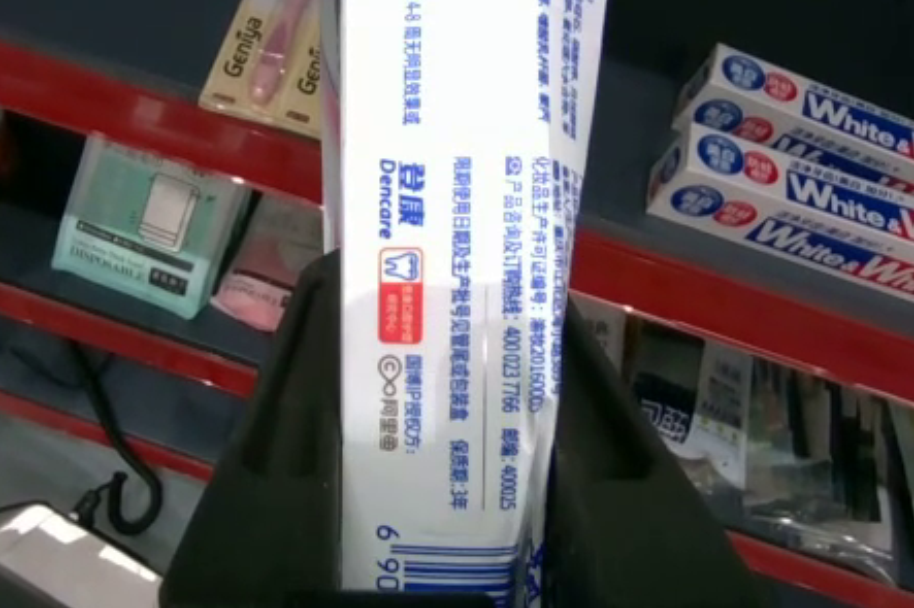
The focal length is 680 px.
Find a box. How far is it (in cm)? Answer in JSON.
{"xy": [747, 194], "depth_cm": 35.2}
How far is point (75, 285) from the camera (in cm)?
77.5
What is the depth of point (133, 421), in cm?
111.6
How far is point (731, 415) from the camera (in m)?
0.69
